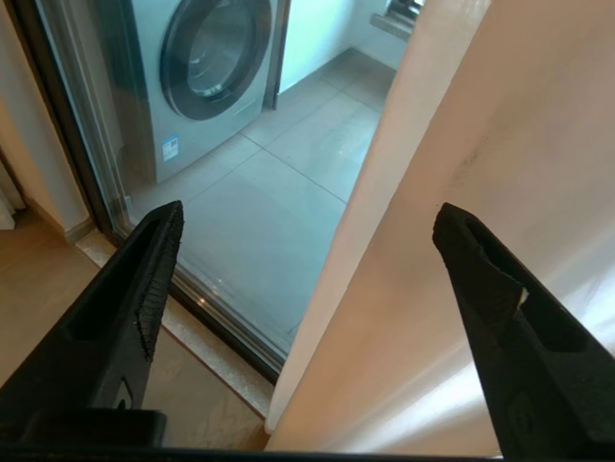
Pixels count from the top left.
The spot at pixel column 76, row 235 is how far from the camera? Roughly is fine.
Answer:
Maybe 126 cm.
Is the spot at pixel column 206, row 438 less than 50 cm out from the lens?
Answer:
no
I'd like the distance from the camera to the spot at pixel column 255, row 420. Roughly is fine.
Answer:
Close to 105 cm.
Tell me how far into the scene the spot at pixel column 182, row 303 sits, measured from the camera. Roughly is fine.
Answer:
Around 120 cm.
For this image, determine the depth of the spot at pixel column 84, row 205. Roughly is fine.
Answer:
123 cm.
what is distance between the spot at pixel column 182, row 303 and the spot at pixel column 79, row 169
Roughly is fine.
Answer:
approx 48 cm
